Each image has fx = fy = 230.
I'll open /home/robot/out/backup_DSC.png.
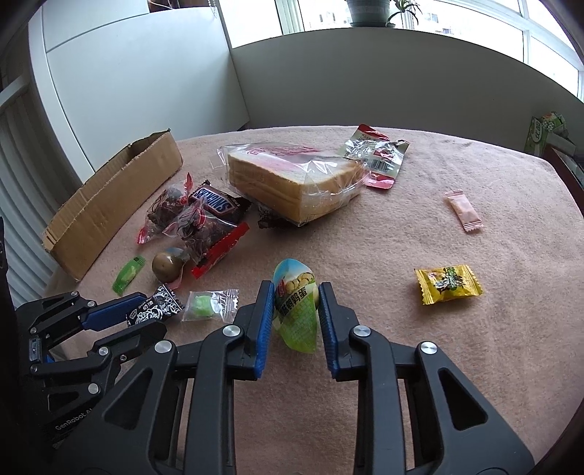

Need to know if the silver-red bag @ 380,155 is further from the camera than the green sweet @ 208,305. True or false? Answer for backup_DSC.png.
True.
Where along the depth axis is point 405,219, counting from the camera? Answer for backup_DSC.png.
About 169 millimeters.
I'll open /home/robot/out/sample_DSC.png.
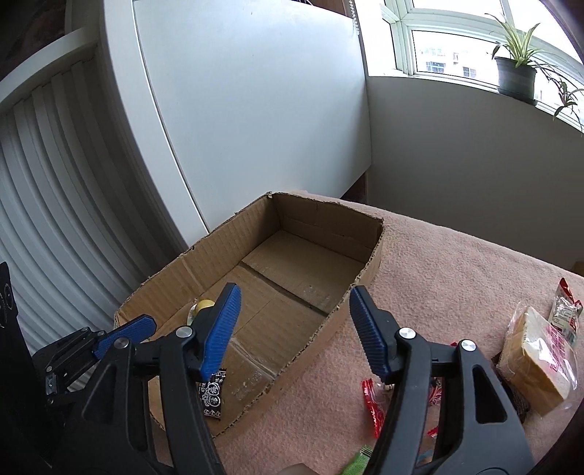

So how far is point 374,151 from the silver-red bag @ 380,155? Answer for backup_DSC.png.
About 9 millimeters.
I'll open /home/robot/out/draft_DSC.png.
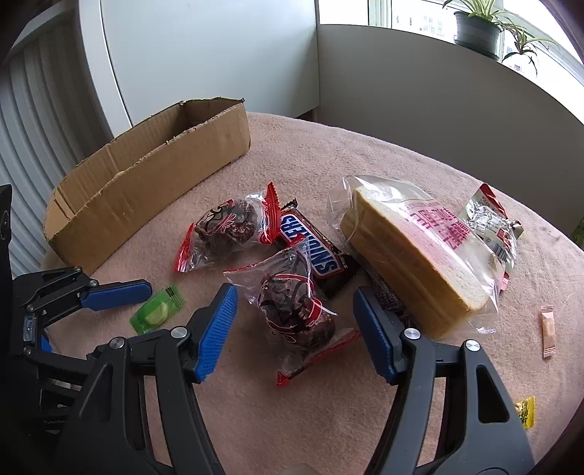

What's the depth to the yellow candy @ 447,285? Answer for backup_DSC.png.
About 110 millimeters.
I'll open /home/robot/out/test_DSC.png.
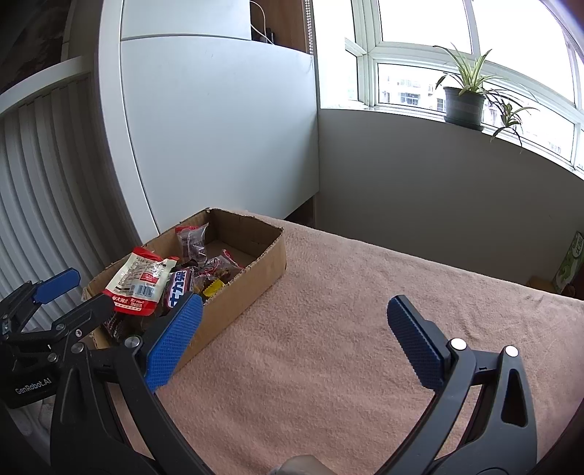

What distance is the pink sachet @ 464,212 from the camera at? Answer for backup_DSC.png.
About 154 millimeters.
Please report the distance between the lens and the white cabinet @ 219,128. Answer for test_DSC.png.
About 405 millimeters.
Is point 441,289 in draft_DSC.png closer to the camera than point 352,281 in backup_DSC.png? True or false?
True.
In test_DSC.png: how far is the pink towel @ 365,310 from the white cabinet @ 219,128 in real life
About 416 millimeters.
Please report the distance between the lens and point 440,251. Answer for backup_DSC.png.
About 142 millimeters.
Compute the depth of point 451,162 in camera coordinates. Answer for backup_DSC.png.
About 210 millimeters.
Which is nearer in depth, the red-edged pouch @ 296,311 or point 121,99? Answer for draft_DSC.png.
The red-edged pouch @ 296,311.
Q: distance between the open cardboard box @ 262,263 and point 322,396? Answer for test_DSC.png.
About 156 millimeters.
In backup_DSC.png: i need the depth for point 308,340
About 106 millimeters.
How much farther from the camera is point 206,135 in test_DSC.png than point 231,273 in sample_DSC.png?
109 millimeters.
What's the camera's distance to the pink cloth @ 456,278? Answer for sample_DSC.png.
About 204 millimeters.
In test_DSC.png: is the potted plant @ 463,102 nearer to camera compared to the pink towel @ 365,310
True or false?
False.
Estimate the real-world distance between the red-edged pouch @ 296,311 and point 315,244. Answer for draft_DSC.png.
About 53 millimeters.
